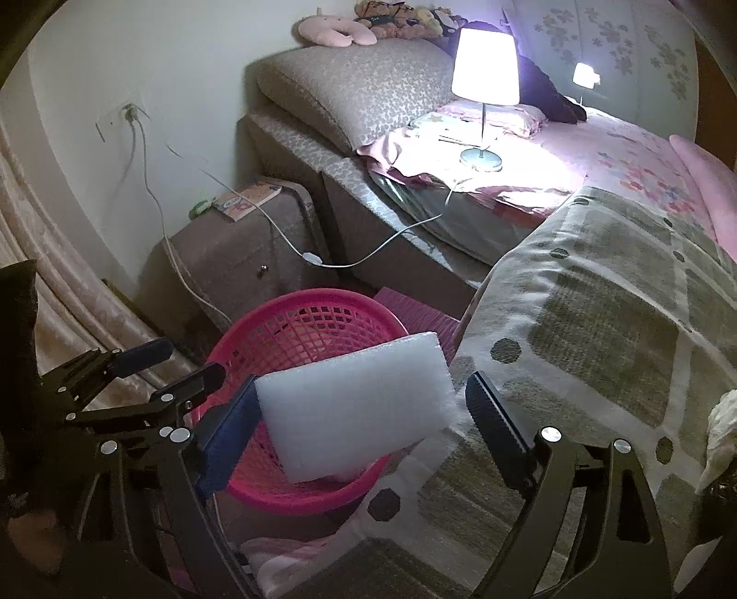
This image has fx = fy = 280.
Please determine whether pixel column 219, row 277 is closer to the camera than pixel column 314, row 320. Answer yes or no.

No

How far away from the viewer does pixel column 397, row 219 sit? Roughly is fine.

About 703 millimetres from the camera.

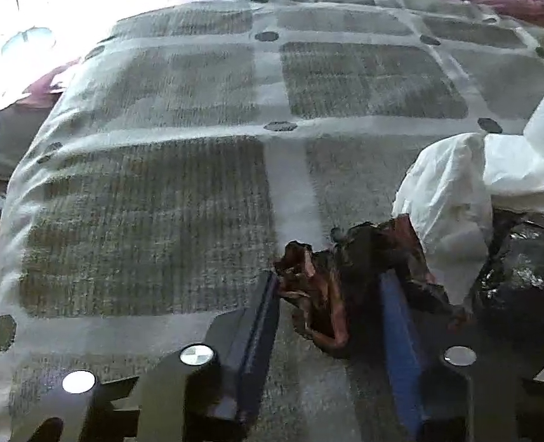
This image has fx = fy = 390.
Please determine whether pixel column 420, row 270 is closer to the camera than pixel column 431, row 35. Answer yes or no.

Yes

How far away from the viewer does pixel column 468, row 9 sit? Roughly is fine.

About 348 millimetres from the camera.

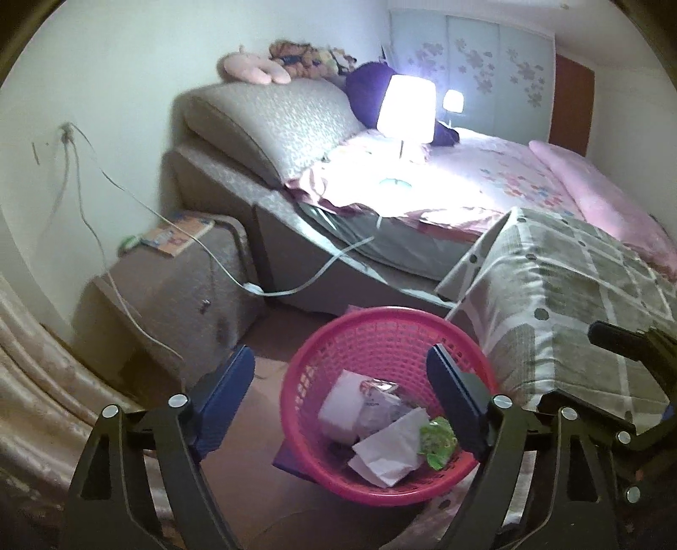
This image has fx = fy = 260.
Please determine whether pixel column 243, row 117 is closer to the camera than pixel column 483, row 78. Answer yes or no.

Yes

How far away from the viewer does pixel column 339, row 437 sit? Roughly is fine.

About 267 millimetres from the camera.

